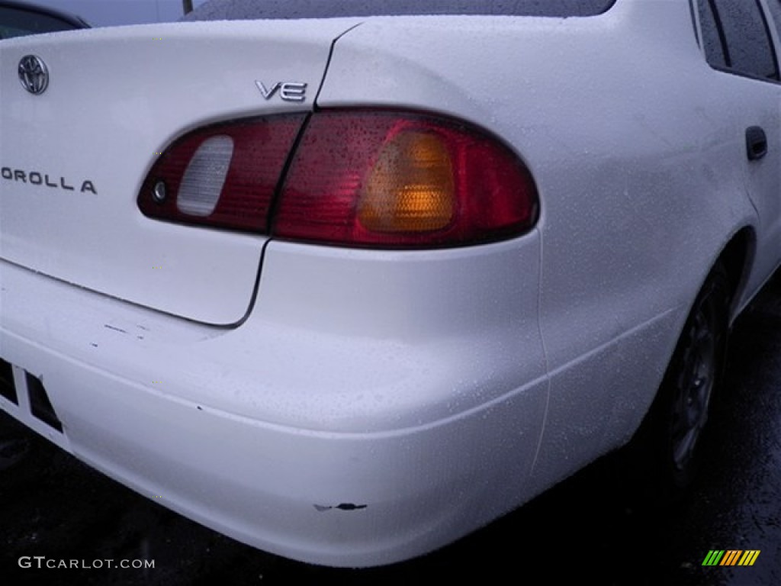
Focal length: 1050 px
Q1. When you look at this picture and think about how far things are from the camera, which would you say is nearer, the point at (60,283) or the red taillight at (348,182)?
A. the point at (60,283)
B. the red taillight at (348,182)
A1. B

Q2. Compare the depth of the clear reverse light lens at (205,176) and the wheel hubcap at (693,389). Which is farther?
A. the clear reverse light lens
B. the wheel hubcap
A2. B

Q3. Please report how much more distance separates the camera from the point at (744,403) than from the amber turn signal lens at (409,186).
A. 0.3 m
B. 0.5 m
C. 1.1 m
A3. C

Q4. Tell me the distance from the viewpoint to the point at (493,0).
A. 1.0 m
B. 1.8 m
A4. B

Q5. How far does the camera sit from the point at (505,363)?
A. 1.4 m
B. 2.8 m
C. 5.5 m
D. 0.7 m
A5. A

Q6. What's the 3D distance the point at (60,283) to the wheel hubcap at (693,389)?
A. 1.2 m
B. 0.6 m
A6. A

Q7. If I drew a straight line from the amber turn signal lens at (409,186) to the clear reverse light lens at (205,176), how long would it be?
A. 0.2 m
B. 0.3 m
A7. B

